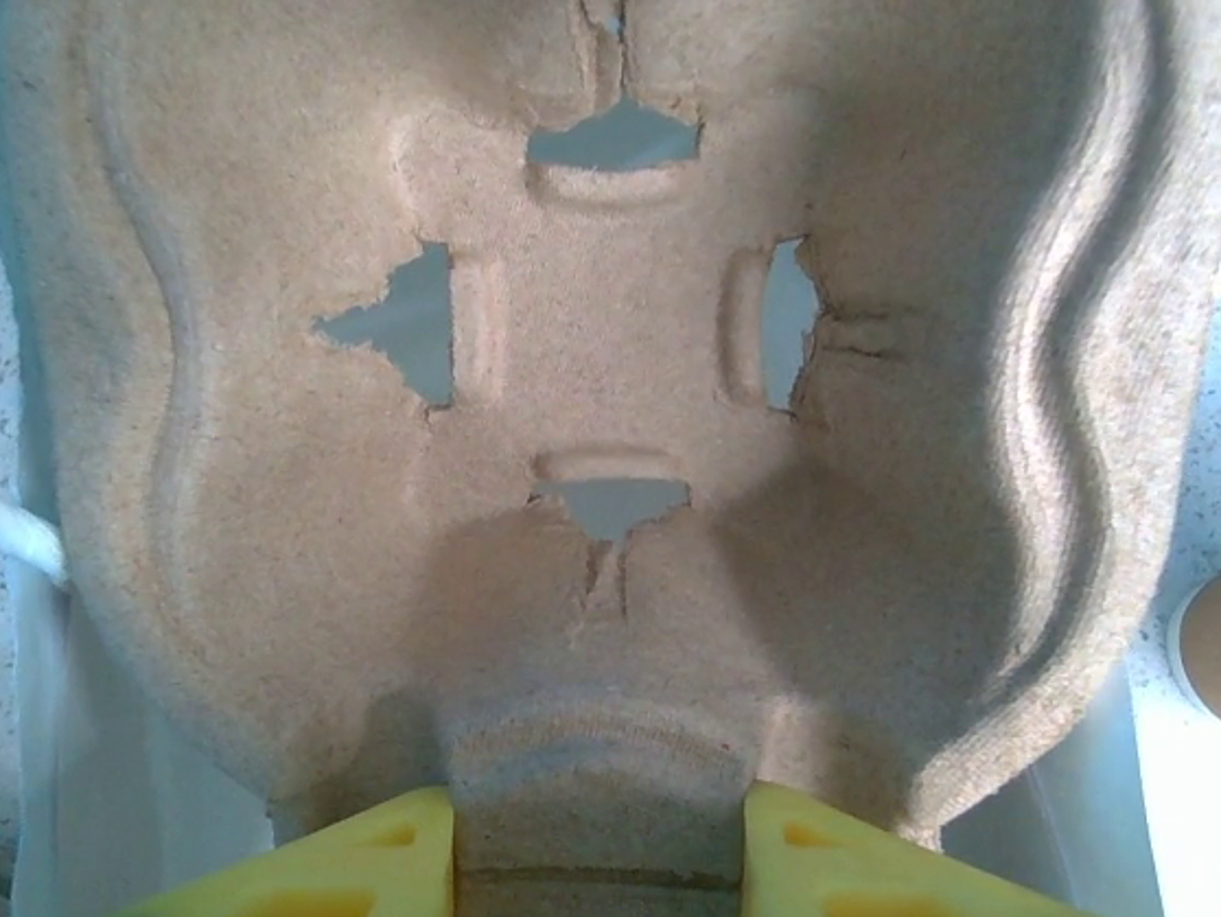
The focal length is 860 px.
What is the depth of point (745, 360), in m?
0.108
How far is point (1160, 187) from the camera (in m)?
0.067
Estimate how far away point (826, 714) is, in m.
0.090
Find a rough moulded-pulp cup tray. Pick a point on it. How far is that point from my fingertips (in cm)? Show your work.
Where the fingertips would meet: pixel (597, 837), depth ≈ 9.3 cm
Rough moulded-pulp cup tray: pixel (587, 395), depth ≈ 11.1 cm
Forward = object depth − fingertip depth = 11.1 − 9.3 = 1.8 cm
Right of the fingertips ≈ -0.1 cm
Down from the fingertips ≈ -5.1 cm
Distance = √(forward² + right² + down²) = √(1.8² + (-0.1)² + (-5.1)²) = 5.4 cm
